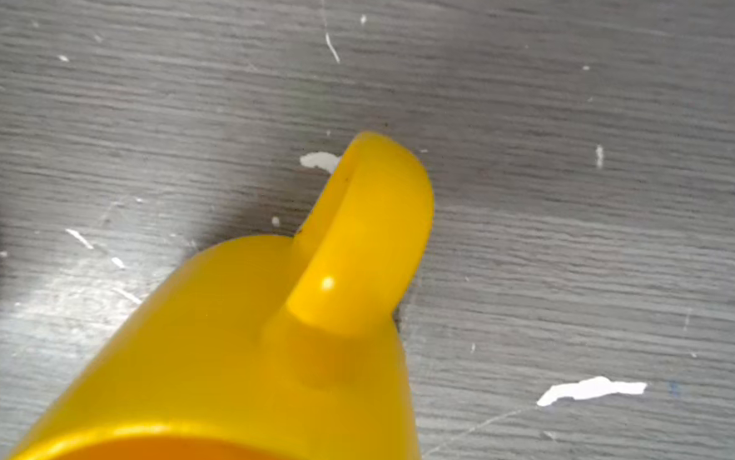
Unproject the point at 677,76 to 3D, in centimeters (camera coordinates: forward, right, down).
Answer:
(16.0, 8.7, -4.1)

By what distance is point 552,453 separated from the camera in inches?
7.59

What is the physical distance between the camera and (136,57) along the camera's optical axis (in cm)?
15.7

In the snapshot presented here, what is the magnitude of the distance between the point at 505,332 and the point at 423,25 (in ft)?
0.302

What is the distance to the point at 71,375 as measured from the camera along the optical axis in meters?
0.184

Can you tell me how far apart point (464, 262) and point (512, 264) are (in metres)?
0.015

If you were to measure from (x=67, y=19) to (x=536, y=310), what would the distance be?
6.35 inches

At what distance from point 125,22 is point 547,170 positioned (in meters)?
0.128

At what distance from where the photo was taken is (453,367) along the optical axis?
0.184 metres

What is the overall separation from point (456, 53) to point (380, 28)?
0.022 meters

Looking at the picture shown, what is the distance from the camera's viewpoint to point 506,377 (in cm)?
18.5

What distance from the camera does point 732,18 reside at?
0.513 feet

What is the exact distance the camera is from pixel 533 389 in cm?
18.6

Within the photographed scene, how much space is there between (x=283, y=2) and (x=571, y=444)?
16.1 centimetres

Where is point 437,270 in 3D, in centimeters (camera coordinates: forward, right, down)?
(17.5, 2.1, 1.2)

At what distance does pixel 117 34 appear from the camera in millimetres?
155

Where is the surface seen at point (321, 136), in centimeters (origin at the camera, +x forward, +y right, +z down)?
(16.4, -1.4, -2.6)

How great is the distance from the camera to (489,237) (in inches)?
6.78
